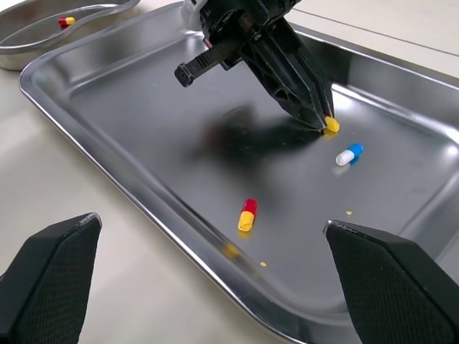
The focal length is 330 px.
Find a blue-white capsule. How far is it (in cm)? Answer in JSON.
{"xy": [354, 150], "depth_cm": 20.1}
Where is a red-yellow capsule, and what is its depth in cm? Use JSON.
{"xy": [248, 215], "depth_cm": 17.5}
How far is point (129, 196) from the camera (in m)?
0.166
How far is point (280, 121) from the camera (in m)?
0.232
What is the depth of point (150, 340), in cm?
13.9
